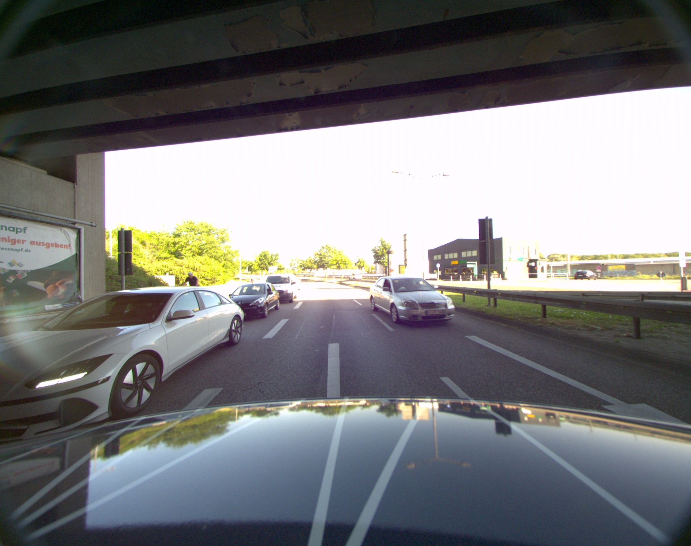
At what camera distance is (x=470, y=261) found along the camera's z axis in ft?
135

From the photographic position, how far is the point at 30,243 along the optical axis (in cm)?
643

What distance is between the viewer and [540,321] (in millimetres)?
6820

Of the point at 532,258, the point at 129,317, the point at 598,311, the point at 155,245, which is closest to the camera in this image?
the point at 129,317

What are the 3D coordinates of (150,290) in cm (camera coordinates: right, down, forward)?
(-1014, 78, 1254)

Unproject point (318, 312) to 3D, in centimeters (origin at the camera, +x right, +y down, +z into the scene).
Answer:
(-134, 171, 1142)

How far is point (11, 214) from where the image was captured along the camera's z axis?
564 cm

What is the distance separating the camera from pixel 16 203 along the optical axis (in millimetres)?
6244

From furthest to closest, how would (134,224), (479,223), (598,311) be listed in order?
1. (134,224)
2. (479,223)
3. (598,311)

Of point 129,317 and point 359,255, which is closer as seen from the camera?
point 129,317

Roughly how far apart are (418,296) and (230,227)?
61.6m

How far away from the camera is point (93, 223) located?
26.6 ft

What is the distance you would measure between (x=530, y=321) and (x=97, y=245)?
13933mm

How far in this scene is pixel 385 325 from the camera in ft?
25.6

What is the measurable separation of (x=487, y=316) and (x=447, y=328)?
67.0 inches

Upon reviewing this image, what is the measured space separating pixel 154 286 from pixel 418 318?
553 inches

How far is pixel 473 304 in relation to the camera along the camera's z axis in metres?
10.9

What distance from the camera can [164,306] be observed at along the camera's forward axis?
384cm

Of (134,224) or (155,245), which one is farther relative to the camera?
(134,224)

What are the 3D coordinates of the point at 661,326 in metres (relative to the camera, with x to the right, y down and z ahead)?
(5.15, 0.83, 3.98)

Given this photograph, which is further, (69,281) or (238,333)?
(69,281)

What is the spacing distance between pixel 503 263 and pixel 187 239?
65.8 metres

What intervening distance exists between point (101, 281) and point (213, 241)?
48.9 m
